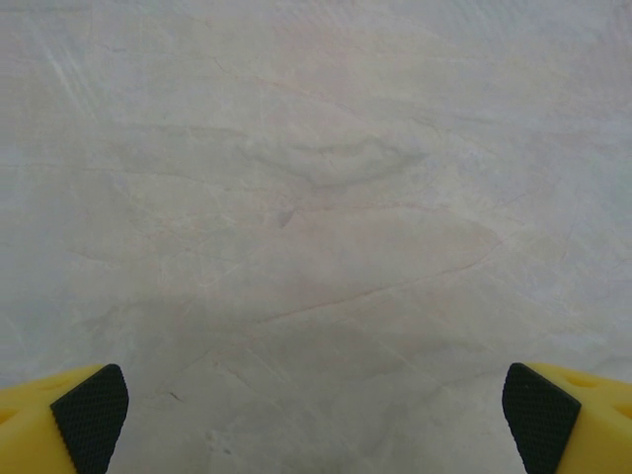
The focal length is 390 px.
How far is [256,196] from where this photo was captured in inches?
7.66

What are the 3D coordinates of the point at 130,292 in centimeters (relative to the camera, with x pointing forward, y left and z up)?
(16.4, 7.6, -2.3)

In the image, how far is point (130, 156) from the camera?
0.679ft

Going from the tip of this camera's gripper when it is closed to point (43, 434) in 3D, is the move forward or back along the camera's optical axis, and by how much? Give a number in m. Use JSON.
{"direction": "back", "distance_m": 0.026}

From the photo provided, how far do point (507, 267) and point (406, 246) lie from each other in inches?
1.83

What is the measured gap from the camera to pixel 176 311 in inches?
6.30

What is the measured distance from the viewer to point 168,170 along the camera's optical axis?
20.2 cm

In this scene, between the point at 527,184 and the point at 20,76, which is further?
the point at 20,76

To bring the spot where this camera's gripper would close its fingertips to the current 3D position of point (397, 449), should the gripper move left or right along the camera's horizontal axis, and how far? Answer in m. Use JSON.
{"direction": "right", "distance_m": 0.030}

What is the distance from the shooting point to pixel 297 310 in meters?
0.162

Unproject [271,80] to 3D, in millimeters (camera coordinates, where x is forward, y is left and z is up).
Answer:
(247, 25, 101)

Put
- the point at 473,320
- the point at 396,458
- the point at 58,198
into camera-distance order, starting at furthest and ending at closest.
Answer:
the point at 58,198 > the point at 473,320 > the point at 396,458

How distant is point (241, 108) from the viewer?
9.10 inches

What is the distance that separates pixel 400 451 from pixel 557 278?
0.105m

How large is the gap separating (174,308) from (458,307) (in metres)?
0.120

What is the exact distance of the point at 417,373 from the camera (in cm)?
14.9

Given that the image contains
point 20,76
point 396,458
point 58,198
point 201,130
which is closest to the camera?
point 396,458

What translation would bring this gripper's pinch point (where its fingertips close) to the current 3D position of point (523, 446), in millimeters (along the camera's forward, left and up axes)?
(-7, -47, -11)

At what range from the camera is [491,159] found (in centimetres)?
21.3

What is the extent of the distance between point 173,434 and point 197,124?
0.161 metres

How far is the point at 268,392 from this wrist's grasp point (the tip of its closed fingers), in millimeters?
58

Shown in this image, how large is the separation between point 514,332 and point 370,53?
20.2cm

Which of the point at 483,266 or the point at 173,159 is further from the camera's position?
the point at 173,159

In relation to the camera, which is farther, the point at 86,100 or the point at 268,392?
the point at 86,100

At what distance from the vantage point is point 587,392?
2.85 inches

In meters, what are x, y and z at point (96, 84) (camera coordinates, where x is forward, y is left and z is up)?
(0.241, 0.134, 0.097)

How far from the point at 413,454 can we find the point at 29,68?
307mm
